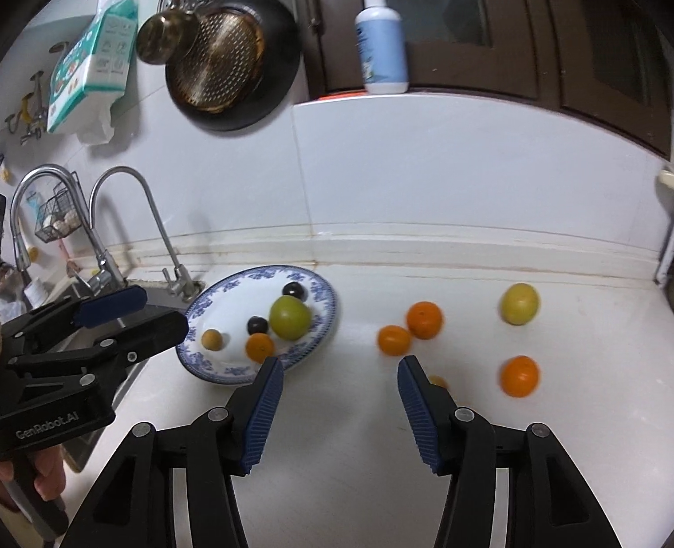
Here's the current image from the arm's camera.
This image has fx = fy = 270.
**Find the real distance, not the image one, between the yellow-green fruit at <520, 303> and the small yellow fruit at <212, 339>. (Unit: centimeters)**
35.6 centimeters

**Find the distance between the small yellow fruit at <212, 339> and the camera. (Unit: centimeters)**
29.2 centimeters

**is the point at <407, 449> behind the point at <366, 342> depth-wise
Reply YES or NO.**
NO

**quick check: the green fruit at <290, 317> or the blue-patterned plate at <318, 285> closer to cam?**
The green fruit

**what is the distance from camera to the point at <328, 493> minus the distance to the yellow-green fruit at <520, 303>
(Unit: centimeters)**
-9.4 centimeters

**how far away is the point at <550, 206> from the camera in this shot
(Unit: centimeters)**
30.5 centimeters

